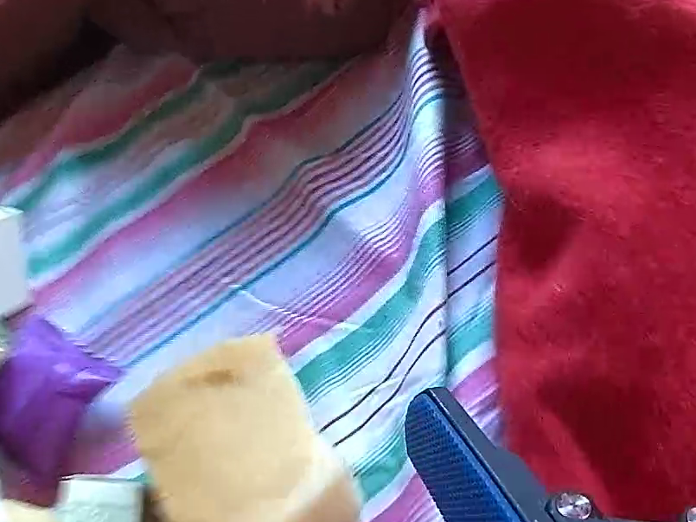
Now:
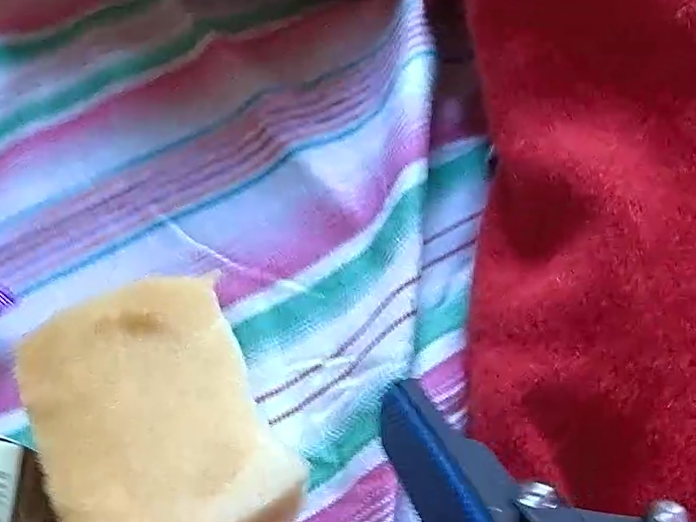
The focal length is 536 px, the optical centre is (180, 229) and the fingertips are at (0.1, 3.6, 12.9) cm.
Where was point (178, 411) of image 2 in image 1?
[252, 439]
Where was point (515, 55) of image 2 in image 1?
[499, 90]
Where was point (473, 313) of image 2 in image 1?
[498, 324]
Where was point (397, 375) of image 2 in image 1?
[431, 386]
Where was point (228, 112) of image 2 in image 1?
[276, 186]
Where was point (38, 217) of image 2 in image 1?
[133, 302]
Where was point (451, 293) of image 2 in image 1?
[480, 310]
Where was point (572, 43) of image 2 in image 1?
[544, 67]
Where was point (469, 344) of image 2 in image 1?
[497, 351]
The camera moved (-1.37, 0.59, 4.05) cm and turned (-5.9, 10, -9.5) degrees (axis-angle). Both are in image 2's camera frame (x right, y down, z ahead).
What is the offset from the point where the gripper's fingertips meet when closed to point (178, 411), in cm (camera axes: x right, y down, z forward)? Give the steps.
Same point in image 1: (252, 439)
Lens distortion: small
Without the rotation = (252, 439) rotated by (5.9, -10, 9.5) degrees = (128, 378)
Shift in x = 128 - 178 = -50 px
Pixels from centre = 128 - 180 = -52 px
Depth = (focal length * move right - pixels from centre * move ahead) / shift = (536 * (-1.37) - (-52) * 4.05) / (-50) = (-734.32 - (-210.6)) / (-50) = -523.72 / (-50) = 10.5 cm
Right of the camera = (x - centre x) * depth / focal length = (178 - 180) * 10.5 / 536 = 0.0 cm
Down from the camera = (y - centre y) * depth / focal length = (411 - 229) * 10.5 / 536 = 3.6 cm
Offset = (right, down, depth) - fingertips = (0.0, 3.6, 10.5) - (0.1, 3.6, 12.9) = (-0.1, 0.0, -2.4) cm
If I closed now, would that point be between the fingertips? yes
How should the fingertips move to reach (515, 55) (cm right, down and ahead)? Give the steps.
Same point in image 1: (499, 90)
Lens distortion: noticeable, but triangulation still works here
Without the rotation = (499, 90) rotated by (5.9, -10, 9.5) degrees = (411, 89)
Shift in x = 411 - 515 = -104 px
Pixels from centre = 411 - 180 = 231 px
Depth = (focal length * move right - pixels from centre * move ahead) / shift = (536 * (-1.37) - 231 * 4.05) / (-104) = (-734.32 - 935.55) / (-104) = -1669.87 / (-104) = 16.1 cm
Right of the camera ~ 12.3 cm
Down from the camera ~ -6.4 cm
Offset = (right, down, depth) - fingertips = (12.3, -6.4, 16.1) - (0.1, 3.6, 12.9) = (12.2, -10.0, 3.2) cm
If I closed now, would that point be between the fingertips? no
